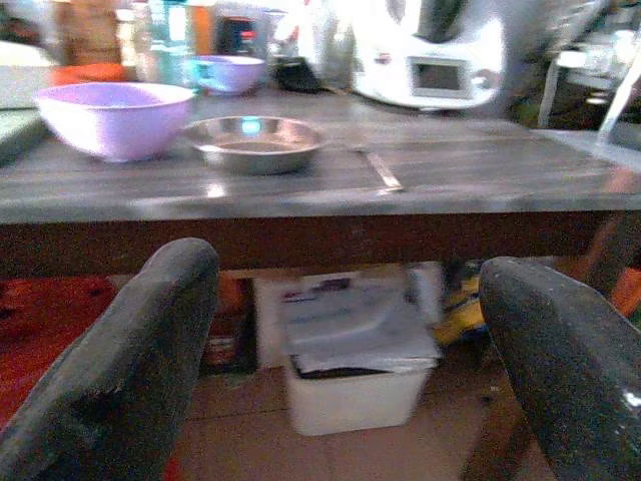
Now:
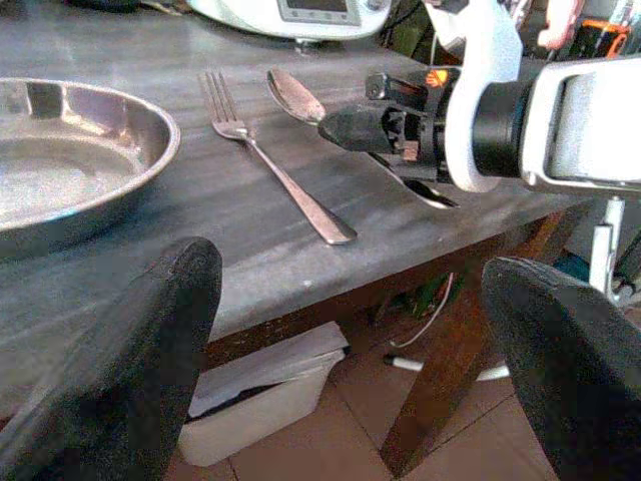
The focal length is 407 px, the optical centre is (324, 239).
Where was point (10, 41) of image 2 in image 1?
[254, 106]
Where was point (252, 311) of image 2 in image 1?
[345, 205]
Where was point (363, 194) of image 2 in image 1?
[417, 177]
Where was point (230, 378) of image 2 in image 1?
[339, 354]
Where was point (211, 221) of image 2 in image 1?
[336, 177]
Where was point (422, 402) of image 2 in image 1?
[496, 411]
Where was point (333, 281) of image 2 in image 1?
[385, 203]
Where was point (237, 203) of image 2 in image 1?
[350, 173]
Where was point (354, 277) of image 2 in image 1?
[397, 205]
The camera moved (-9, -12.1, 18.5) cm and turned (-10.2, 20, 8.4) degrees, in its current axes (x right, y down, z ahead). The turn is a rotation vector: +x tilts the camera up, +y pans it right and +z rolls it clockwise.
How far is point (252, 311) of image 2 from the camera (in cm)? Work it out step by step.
Match in image 1: (345, 205)
Lens distortion: small
With the camera's turn undone = (345, 205) rotated by (10.2, -20, -8.4) degrees = (186, 134)
Disparity in y = 134 - 311 = -177 px
Pixels from centre = 134 - 239 = -105 px
Depth = (focal length · move down - pixels from centre · move ahead) / disparity = (407 · (-12.1) - (-105) · 18.5) / (-177) = (-4924.7 - (-1942.5)) / (-177) = -2982.2 / (-177) = 16.8 cm
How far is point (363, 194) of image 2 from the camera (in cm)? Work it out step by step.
Match in image 1: (417, 177)
Lens distortion: small
With the camera's turn undone = (417, 177) rotated by (10.2, -20, -8.4) degrees = (258, 98)
Disparity in x = 258 - 363 = -105 px
Pixels from centre = 258 - 324 = -66 px
Depth = (focal length · move right - pixels from centre · move ahead) / disparity = (407 · (-9) - (-66) · 18.5) / (-105) = (-3663 - (-1221)) / (-105) = -2442 / (-105) = 23.3 cm
